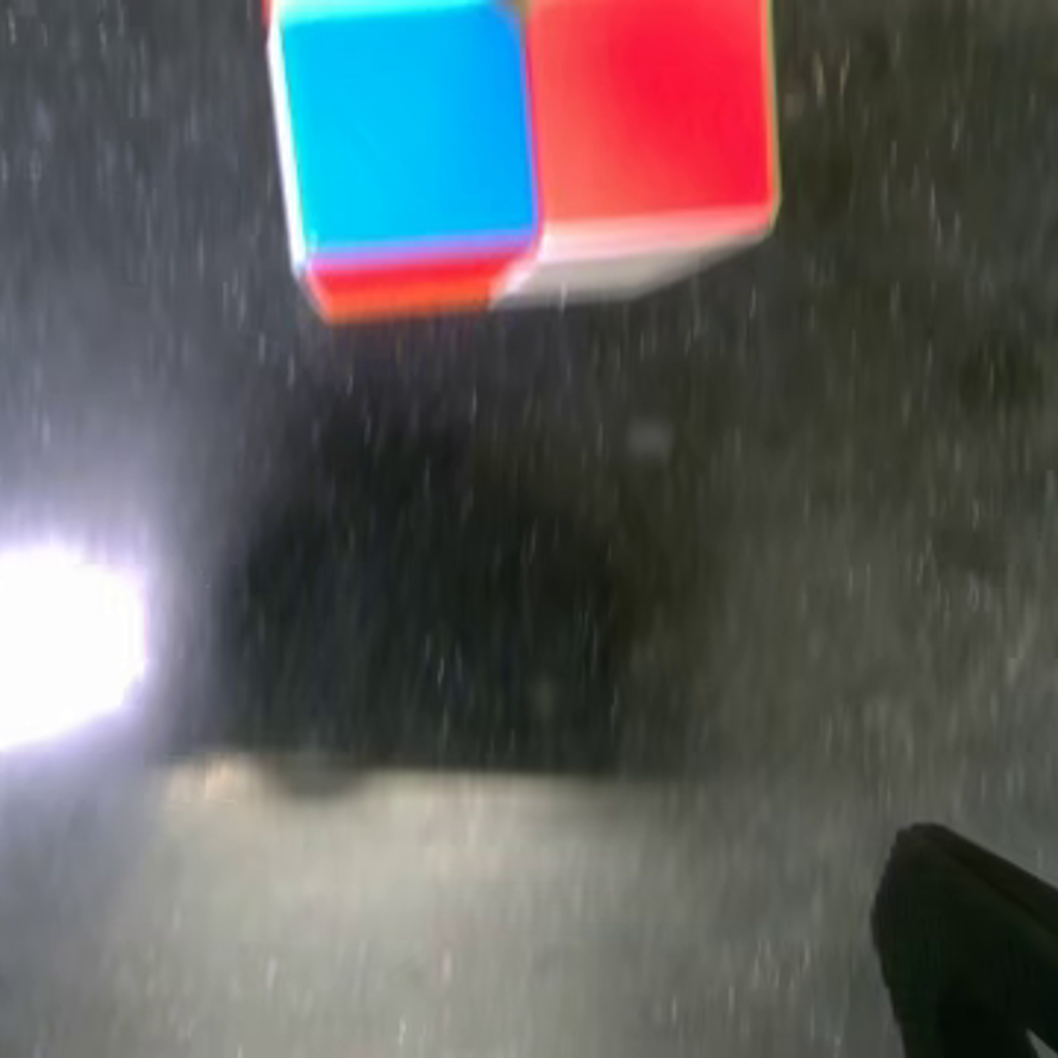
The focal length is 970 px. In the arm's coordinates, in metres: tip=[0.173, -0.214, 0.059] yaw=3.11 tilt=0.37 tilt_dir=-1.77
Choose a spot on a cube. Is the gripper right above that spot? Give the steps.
Cube: pixel (521, 145)
Where the gripper would land: (405, 680)
Error right in the image ~ 0.009 m
Error up in the image ~ 0.070 m
Image right, in the arm's axes = (cos(yaw), sin(yaw)) = (cos(3.11), sin(3.11)) = (-1.000, 0.032)
Image up, in the arm's axes = (-sin(yaw), cos(yaw)) = (-0.032, -1.000)
Move = error right * image right + error up * image up = 0.009 * (-1.000, 0.032) + 0.070 * (-0.032, -1.000) = (-0.011, -0.070) m
Goal = tip + move = (0.173, -0.214) + (-0.011, -0.070) = (0.162, -0.284) m
Length of the move = sqrt((-0.011)**2 + (-0.070)**2) = 0.071 m
Lined up (within 0.02 m)? 0.071 >= 0.02, so no
